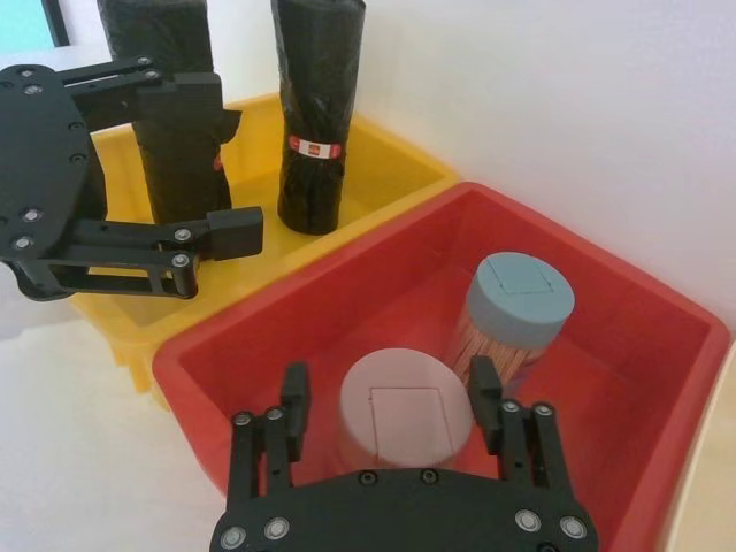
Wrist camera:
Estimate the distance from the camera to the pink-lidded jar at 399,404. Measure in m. 0.162
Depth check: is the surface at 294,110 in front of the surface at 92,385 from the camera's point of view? No
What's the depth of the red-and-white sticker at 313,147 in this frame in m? 0.298
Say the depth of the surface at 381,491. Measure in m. 0.106
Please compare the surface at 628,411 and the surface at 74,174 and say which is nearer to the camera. surface at 74,174
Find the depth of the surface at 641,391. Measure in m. 0.271
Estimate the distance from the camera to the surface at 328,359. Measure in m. 0.264
